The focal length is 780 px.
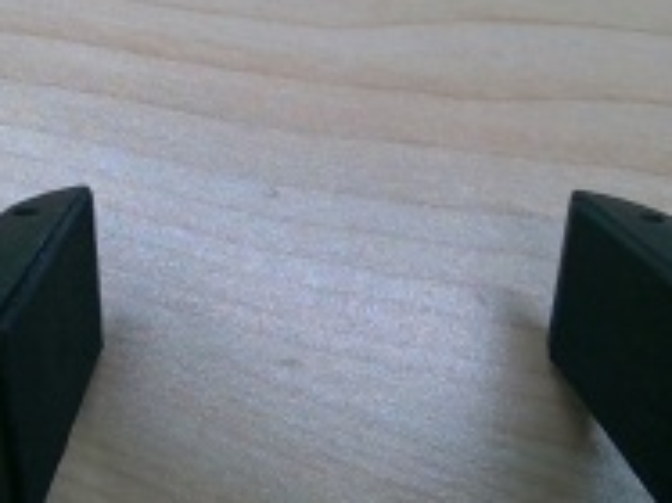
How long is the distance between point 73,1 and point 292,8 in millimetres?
38

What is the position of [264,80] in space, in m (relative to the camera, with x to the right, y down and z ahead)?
(-0.012, -0.028, 0.126)

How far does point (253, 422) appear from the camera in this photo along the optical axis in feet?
0.331

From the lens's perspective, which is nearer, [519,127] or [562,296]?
[562,296]

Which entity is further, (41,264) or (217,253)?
(217,253)

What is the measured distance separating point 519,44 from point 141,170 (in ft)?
0.218

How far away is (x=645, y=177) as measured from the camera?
0.123 metres

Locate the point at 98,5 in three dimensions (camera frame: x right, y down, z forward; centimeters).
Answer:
(-4.1, -4.3, 13.0)

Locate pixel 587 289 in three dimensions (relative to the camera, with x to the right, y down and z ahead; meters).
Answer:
(0.027, 0.004, 0.088)

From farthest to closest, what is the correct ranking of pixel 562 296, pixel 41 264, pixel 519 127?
pixel 519 127, pixel 562 296, pixel 41 264

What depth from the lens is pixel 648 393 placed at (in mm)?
78

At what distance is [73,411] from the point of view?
0.290 feet

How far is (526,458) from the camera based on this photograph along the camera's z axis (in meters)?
0.102

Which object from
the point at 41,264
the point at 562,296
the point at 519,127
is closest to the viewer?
the point at 41,264

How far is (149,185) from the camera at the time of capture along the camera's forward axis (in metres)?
0.115

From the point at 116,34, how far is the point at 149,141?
2.3cm

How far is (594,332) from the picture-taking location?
0.086 metres

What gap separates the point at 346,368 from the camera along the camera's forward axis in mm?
105

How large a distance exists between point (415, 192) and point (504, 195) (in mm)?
13

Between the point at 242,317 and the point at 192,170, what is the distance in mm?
25

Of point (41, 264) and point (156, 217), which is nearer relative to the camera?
point (41, 264)

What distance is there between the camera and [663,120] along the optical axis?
12.9cm

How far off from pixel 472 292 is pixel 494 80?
39 mm
